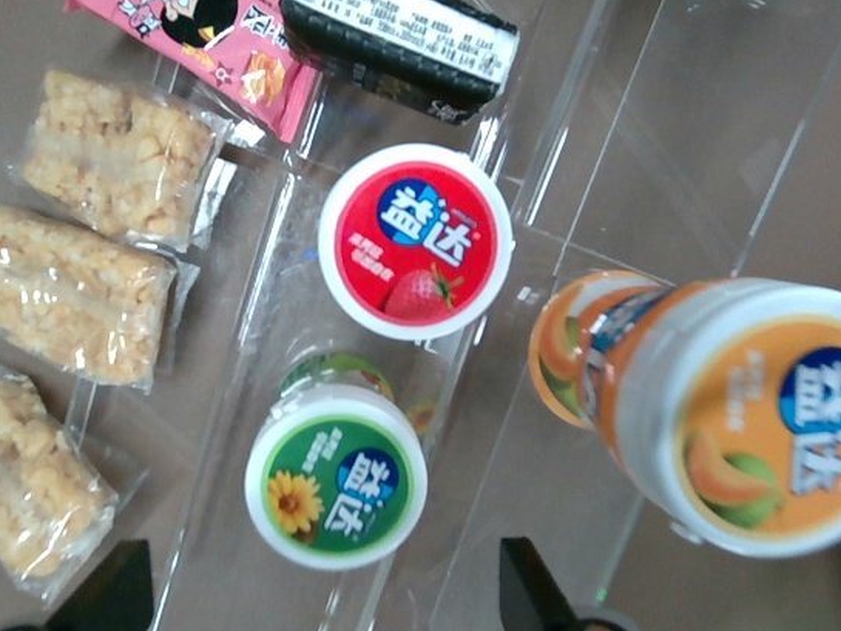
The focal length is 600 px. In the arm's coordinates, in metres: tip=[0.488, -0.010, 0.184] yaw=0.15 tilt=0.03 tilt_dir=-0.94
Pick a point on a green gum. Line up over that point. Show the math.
Green gum: pixel (335, 479)
Spot straight below the gripper: (334, 506)
Error right in the image ~ 0.000 m
Error up in the image ~ 0.009 m
Image right, in the arm's axes = (cos(yaw), sin(yaw)) = (cos(0.15), sin(0.15)) = (0.989, 0.149)
Image up, in the arm's axes = (-sin(yaw), cos(yaw)) = (-0.149, 0.989)
Move = error right * image right + error up * image up = 0.000 * (0.989, 0.149) + 0.009 * (-0.149, 0.989) = (-0.001, 0.009) m
New position = tip + move = (0.488, -0.010) + (-0.001, 0.009) = (0.487, -0.001) m
Length of the move = sqrt((-0.001)**2 + 0.009**2) = 0.009 m
Lined up before the move (within 0.02 m)? 0.009 < 0.02, so yes
